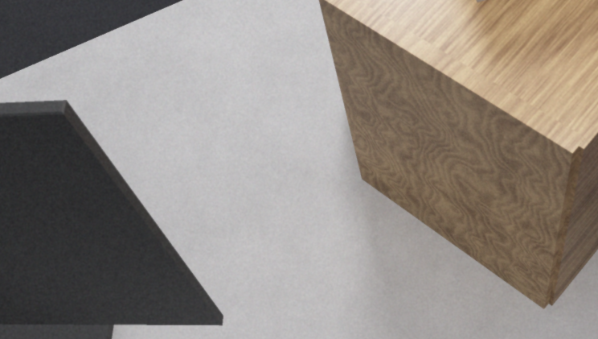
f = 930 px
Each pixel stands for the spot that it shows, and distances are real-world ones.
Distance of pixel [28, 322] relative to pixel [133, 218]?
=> 24.5 cm
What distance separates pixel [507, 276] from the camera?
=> 81.8 cm
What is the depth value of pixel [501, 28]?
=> 62.0 cm
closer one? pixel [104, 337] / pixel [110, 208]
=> pixel [110, 208]
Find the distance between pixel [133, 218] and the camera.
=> 54.4 cm
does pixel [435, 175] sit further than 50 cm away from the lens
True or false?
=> true
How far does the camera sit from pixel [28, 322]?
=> 73.7 cm
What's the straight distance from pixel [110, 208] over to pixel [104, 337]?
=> 36.2 cm
